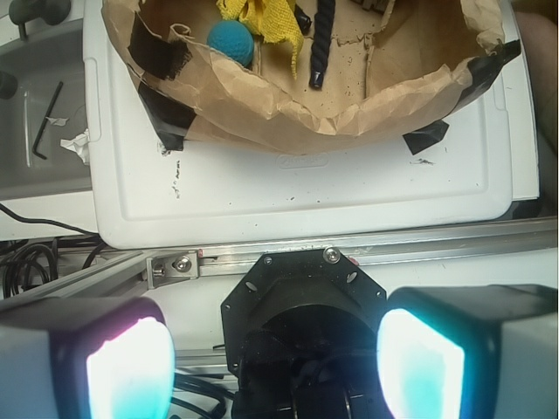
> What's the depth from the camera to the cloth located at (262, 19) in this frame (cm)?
23.7 centimeters
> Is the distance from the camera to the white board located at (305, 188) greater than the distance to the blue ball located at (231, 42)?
Yes
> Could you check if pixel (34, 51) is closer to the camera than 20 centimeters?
No
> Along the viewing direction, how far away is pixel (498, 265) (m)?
0.262 meters
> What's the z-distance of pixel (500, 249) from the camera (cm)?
26.2 centimeters
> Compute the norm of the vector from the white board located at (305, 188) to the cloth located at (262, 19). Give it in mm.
152 millimeters
